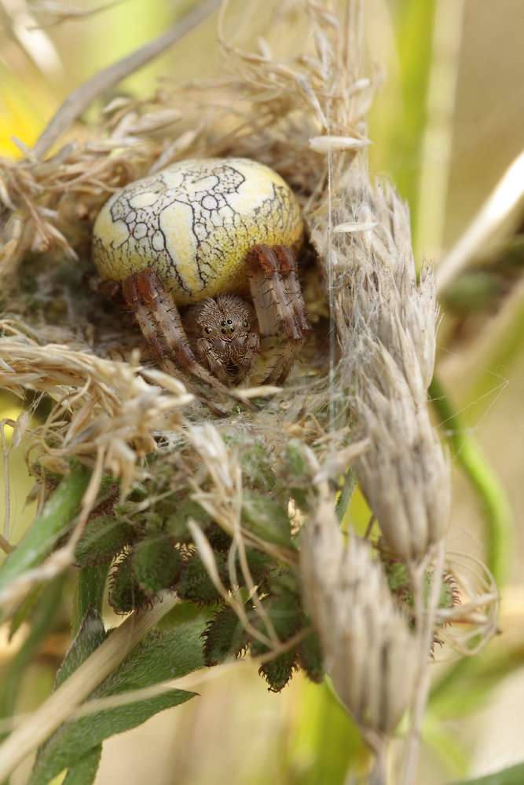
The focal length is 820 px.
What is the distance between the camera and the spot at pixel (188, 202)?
45 millimetres
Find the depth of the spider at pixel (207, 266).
46 millimetres
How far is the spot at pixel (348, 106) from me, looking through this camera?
48 millimetres
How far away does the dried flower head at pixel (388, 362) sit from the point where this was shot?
36 millimetres
